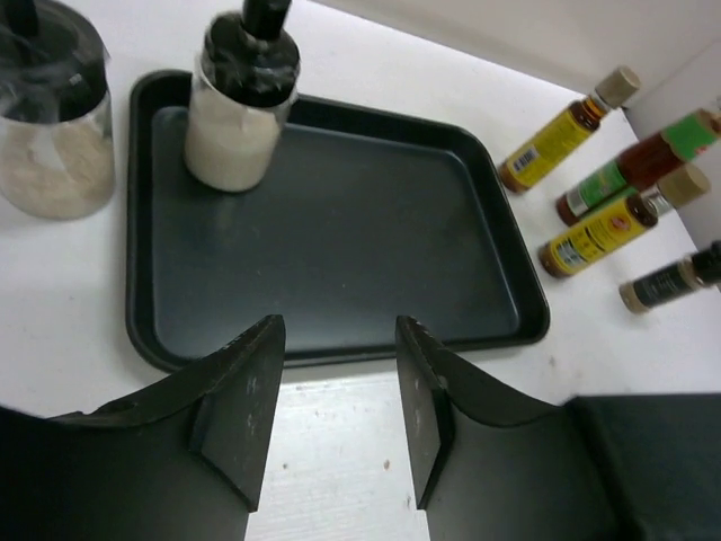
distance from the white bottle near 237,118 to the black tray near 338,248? 12.9 cm
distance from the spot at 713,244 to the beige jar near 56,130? 54.2 cm
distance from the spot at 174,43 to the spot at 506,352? 39.8 cm
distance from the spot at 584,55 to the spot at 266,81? 61.5 cm
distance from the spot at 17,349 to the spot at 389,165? 32.5 cm
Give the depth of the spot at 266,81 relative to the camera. 25.4 cm
